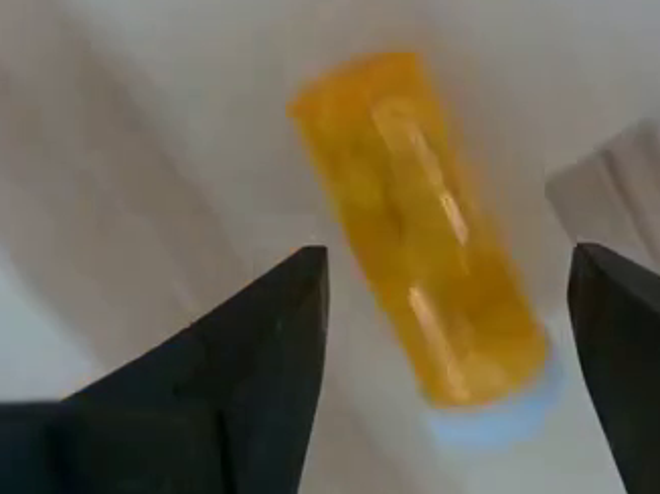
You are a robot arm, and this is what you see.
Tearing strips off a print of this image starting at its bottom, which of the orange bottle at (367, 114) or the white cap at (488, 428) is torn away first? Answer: the white cap
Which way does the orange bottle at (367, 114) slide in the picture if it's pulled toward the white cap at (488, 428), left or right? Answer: right
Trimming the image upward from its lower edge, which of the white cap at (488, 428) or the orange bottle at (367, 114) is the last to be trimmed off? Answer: the orange bottle
